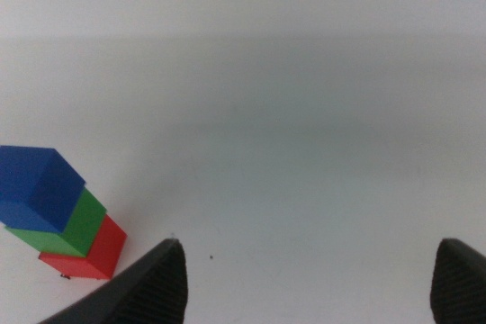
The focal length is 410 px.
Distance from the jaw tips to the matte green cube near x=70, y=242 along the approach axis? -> 7.9 in
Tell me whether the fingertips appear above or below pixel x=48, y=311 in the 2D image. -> above
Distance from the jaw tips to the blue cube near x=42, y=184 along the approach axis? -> 7.1 in
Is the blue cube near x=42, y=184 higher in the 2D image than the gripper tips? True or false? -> true
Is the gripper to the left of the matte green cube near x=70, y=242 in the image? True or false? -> false
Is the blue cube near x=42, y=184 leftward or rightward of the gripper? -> left
